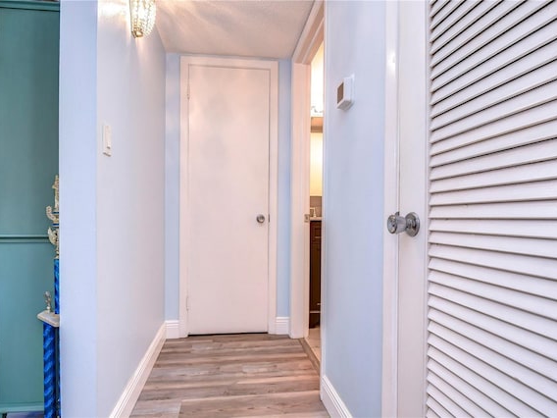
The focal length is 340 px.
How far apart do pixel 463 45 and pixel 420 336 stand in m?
0.71

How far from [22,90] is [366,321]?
1.73 meters

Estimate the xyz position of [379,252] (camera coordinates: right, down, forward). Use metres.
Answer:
(0.35, 0.15, 1.14)

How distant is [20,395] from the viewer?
1513mm

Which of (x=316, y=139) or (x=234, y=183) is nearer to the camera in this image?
(x=234, y=183)

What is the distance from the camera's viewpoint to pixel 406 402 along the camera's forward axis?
962 millimetres

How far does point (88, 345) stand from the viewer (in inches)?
47.5

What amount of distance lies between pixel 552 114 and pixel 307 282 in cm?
229

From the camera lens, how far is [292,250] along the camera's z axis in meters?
2.65

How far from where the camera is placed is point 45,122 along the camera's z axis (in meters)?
1.48

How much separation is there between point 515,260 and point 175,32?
247cm

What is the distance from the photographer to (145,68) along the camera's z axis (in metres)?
1.99

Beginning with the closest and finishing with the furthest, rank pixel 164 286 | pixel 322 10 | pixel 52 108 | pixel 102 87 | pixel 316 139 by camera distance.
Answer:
pixel 102 87 → pixel 52 108 → pixel 322 10 → pixel 164 286 → pixel 316 139

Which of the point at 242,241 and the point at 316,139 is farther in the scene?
the point at 316,139

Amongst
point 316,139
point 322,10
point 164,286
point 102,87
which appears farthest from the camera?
point 316,139

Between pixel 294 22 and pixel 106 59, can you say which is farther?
pixel 294 22

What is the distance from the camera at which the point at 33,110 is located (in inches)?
57.9

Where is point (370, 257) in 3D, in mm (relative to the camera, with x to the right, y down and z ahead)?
(334, 177, 1222)

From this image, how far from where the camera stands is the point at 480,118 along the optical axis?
68cm

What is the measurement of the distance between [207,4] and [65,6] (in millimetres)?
1033

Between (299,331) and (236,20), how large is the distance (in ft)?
7.49

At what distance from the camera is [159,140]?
2.43 metres

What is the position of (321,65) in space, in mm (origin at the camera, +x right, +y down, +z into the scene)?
(391, -1319, 3082)
